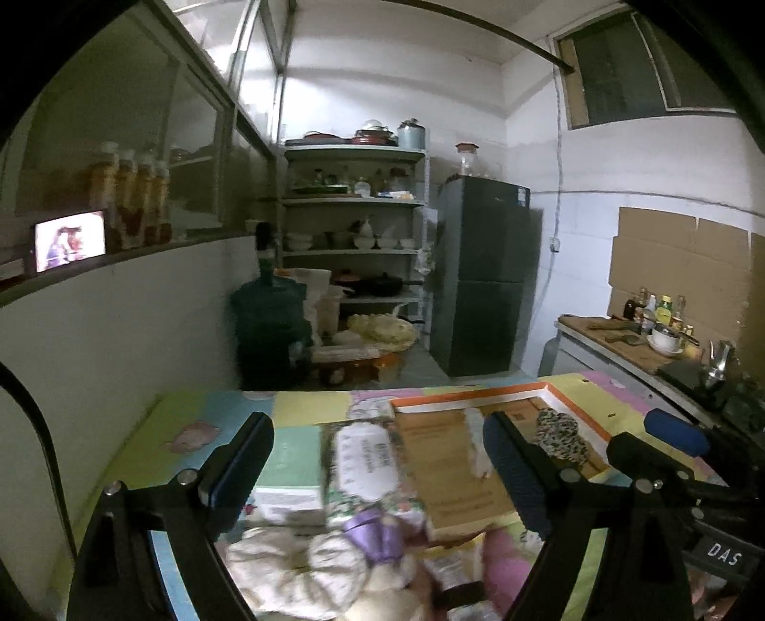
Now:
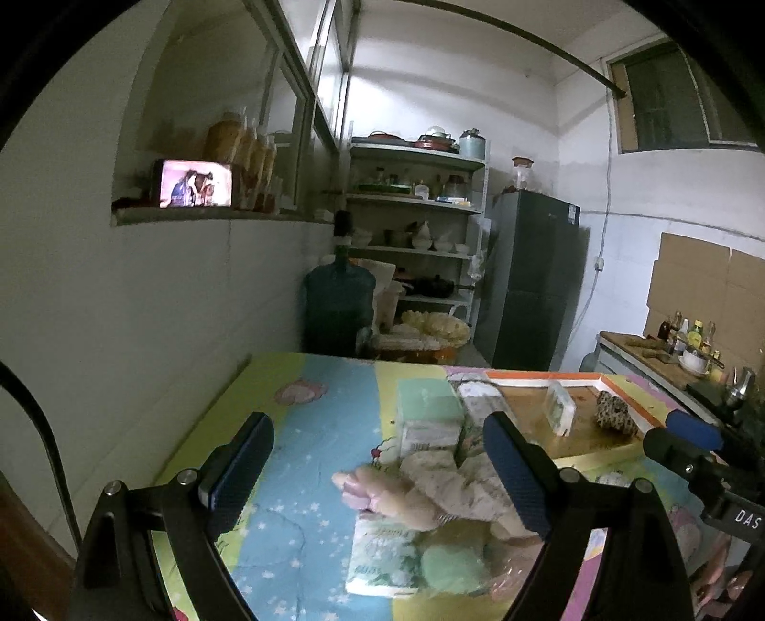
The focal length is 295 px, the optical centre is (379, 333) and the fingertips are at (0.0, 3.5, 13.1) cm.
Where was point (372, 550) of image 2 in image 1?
out of view
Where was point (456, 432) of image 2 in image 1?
[315, 498]
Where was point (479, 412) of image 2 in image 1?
[350, 470]
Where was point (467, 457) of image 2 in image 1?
[319, 534]
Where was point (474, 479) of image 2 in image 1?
[306, 568]
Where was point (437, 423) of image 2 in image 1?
[291, 490]
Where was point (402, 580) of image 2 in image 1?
out of view
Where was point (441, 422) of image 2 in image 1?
[295, 489]
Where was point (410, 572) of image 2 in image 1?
out of view
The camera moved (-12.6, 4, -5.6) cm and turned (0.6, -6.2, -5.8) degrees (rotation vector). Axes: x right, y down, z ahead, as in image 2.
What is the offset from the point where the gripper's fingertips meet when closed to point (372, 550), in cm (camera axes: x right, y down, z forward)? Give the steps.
Same point in image 1: out of view, so can't triangulate
Depth: about 17.9 cm
Right of the camera: about -0.5 cm
Down from the camera: about 16.5 cm
From the fingertips = (right, down, depth) - fingertips = (-0.5, 16.5, 17.9) - (0.0, 3.5, 13.1) = (-0.5, 13.0, 4.8) cm
Between the fingers? no
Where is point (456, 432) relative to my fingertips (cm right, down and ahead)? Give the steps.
Same point in image 1: (315, 498)
Lens distortion: too large to triangulate
Depth: about 28.8 cm
Right of the camera: about 8.0 cm
Down from the camera: about 10.4 cm
From the fingertips = (right, down, depth) - fingertips = (8.0, 10.4, 28.8) - (0.0, 3.5, 13.1) = (8.0, 6.9, 15.7) cm
Between the fingers? no
